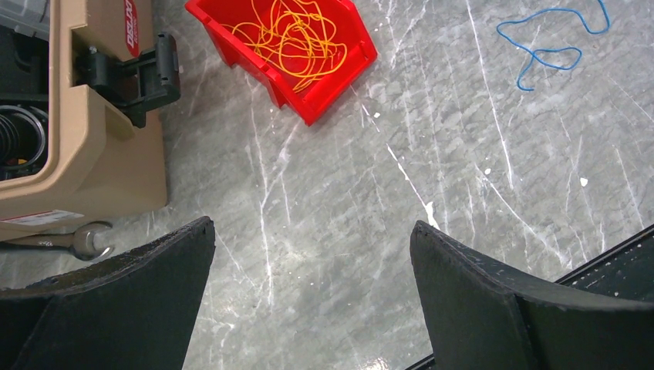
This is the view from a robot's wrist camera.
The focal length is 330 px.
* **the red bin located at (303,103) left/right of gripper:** left
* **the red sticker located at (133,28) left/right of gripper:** left
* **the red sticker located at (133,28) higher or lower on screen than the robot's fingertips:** higher
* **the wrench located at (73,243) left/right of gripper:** left
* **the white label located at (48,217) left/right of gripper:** left
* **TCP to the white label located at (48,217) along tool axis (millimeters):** 96
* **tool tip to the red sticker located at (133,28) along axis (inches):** 11.2
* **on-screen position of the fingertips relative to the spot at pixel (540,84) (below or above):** below
